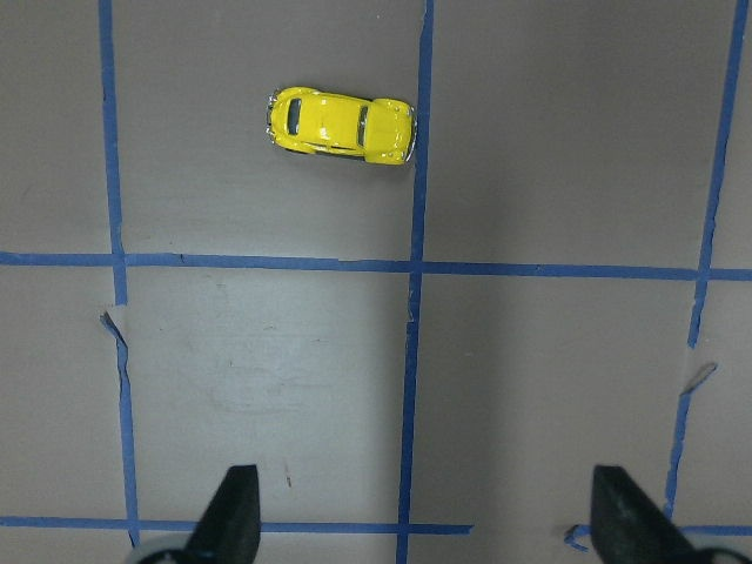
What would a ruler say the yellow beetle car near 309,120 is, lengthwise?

0.113 meters.

